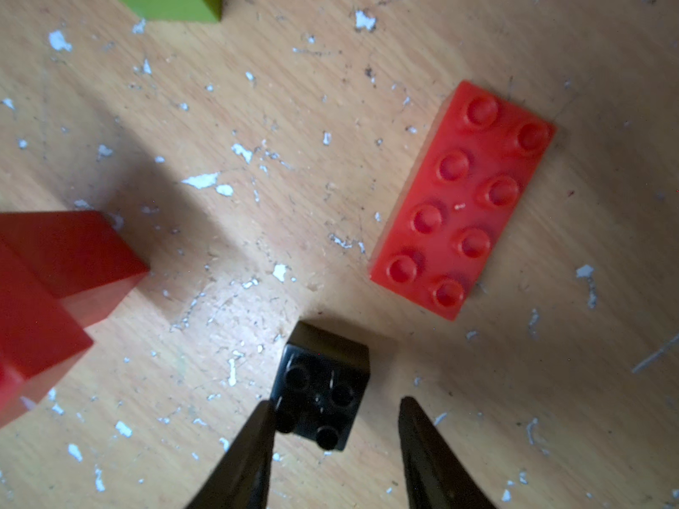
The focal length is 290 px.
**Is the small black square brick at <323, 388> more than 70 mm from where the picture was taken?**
yes

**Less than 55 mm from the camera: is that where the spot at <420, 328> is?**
no

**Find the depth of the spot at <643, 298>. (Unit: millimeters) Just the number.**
109

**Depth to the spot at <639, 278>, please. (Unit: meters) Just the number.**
0.108

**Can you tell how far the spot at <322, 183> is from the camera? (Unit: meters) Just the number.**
0.107

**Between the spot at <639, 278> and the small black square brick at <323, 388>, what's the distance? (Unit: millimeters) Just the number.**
120

